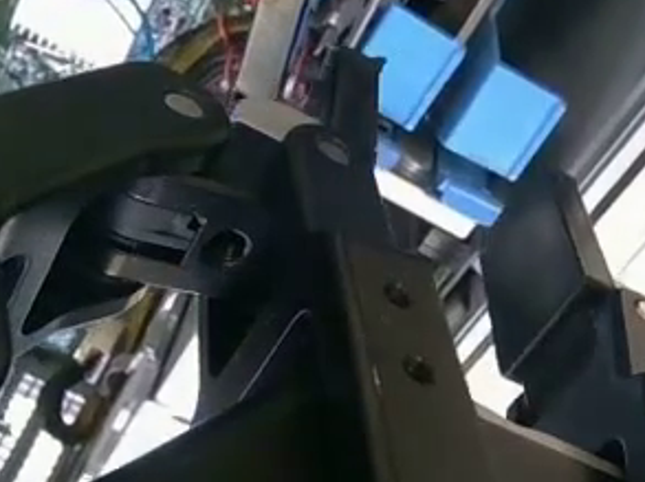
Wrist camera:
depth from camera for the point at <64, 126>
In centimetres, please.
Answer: 9.6
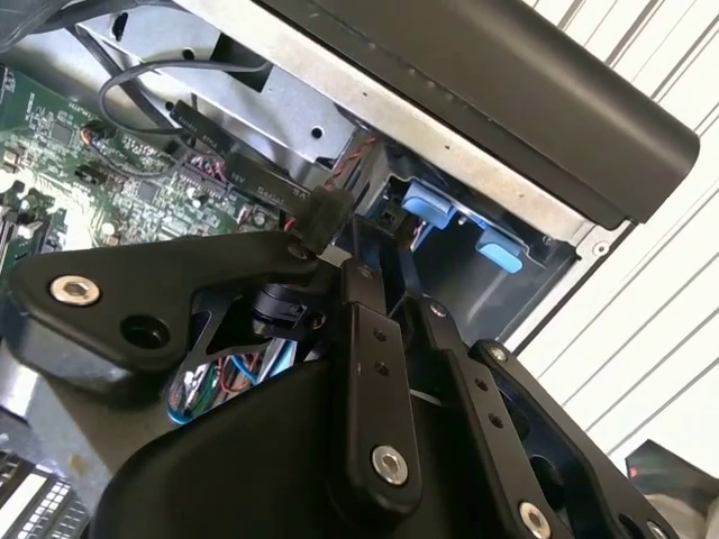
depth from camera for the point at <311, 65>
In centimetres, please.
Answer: 12.1
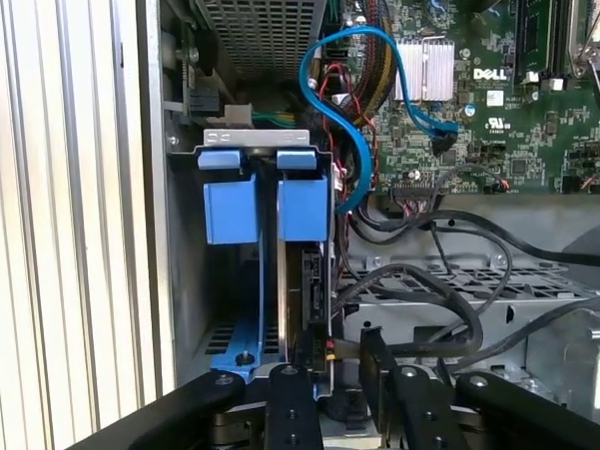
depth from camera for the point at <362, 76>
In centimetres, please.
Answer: 24.3
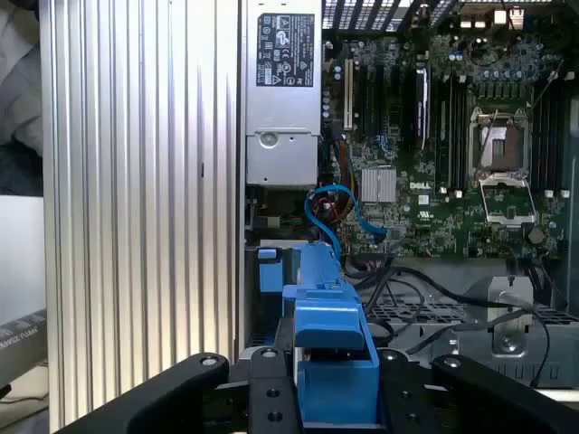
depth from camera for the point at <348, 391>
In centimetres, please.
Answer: 10.0
